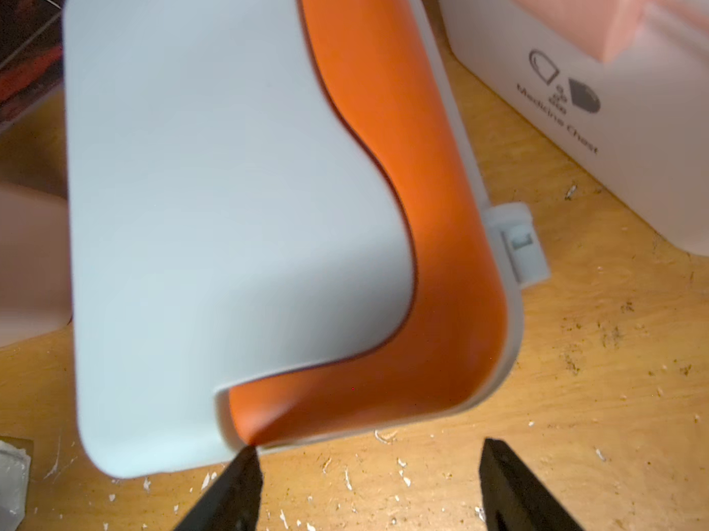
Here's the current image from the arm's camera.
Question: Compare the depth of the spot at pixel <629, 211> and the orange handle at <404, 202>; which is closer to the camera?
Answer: the orange handle at <404, 202>

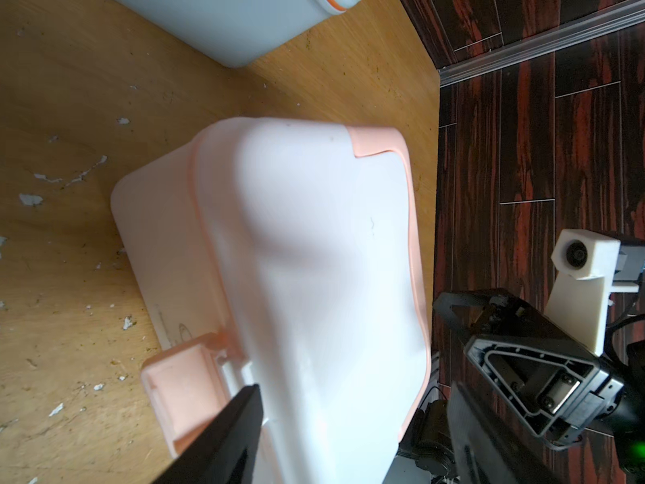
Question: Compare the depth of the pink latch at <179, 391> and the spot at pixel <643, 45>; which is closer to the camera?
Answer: the pink latch at <179, 391>

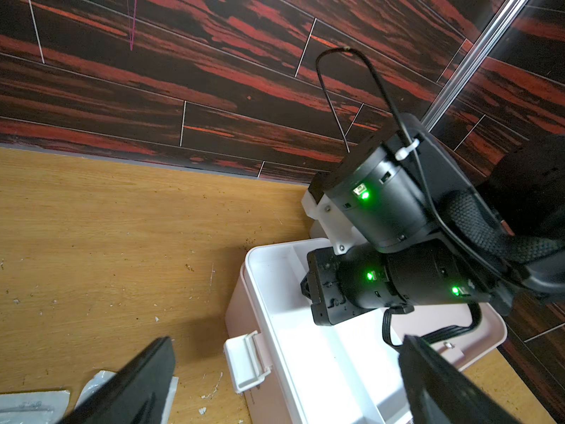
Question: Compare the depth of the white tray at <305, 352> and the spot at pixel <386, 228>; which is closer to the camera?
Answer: the spot at pixel <386, 228>

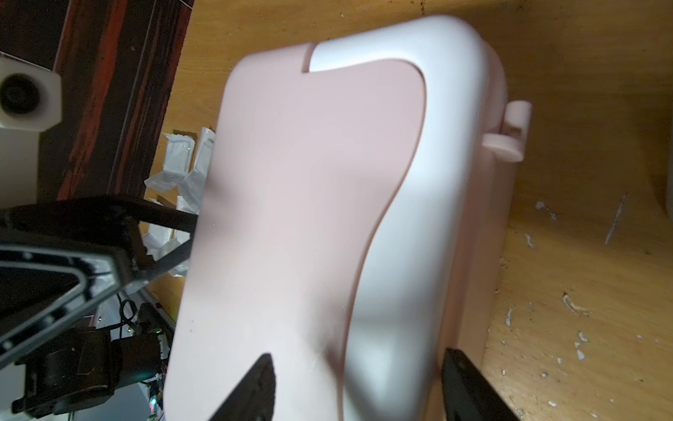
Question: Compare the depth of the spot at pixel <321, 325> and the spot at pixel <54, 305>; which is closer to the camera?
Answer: the spot at pixel <321, 325>

